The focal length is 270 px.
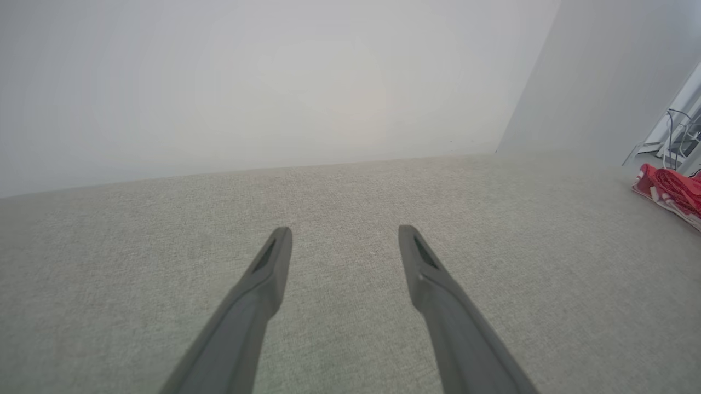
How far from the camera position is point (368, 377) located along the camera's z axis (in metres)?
0.139

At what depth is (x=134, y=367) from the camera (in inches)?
5.32

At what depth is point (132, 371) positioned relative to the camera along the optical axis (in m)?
0.133

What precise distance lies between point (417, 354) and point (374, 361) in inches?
0.97

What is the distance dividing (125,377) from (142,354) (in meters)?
0.012

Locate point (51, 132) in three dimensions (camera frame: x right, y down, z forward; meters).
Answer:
(-0.396, -0.078, 0.335)

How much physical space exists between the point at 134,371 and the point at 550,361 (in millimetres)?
229

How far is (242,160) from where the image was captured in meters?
0.454

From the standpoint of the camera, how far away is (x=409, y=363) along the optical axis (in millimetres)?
145

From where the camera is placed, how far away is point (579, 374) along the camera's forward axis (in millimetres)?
146

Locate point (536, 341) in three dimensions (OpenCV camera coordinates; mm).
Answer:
(112, 91, 157)

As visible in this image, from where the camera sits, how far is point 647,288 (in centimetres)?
19.5

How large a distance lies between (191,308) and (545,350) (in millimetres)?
212

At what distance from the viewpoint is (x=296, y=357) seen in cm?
14.4

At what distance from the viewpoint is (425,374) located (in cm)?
14.2

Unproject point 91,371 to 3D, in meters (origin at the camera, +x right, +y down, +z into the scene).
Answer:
(-0.136, 0.096, 0.132)
